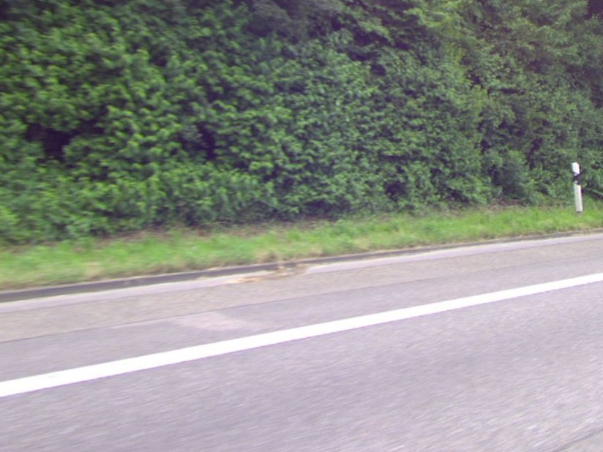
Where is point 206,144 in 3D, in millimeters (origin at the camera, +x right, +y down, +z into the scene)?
(-1743, -1449, 13465)

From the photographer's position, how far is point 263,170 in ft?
40.8

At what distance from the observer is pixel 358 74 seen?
13872 mm

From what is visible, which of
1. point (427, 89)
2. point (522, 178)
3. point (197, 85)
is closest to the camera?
point (197, 85)

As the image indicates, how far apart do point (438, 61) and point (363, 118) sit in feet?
8.52

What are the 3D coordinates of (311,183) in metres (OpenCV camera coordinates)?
(0.20, -0.75, 13.06)

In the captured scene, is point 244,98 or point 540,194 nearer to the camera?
point 244,98

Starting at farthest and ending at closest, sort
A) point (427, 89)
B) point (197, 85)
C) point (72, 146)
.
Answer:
point (427, 89)
point (197, 85)
point (72, 146)

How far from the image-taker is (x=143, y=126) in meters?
11.1

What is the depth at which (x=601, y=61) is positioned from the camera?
1952cm

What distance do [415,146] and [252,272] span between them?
6.03m

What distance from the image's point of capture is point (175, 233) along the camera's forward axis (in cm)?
1053

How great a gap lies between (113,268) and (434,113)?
8.43 meters

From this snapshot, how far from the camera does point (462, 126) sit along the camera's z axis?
17124 millimetres

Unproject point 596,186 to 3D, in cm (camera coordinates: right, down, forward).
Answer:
(798, -103, 1912)

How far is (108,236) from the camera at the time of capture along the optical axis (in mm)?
10751

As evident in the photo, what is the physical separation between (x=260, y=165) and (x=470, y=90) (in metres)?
5.85

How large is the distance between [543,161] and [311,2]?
27.5ft

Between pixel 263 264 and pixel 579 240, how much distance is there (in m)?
6.28

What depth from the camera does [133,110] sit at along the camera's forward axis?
11.1 m

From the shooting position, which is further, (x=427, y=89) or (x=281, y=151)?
(x=427, y=89)

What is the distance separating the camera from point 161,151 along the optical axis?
11.8 meters

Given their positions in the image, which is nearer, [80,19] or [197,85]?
[80,19]
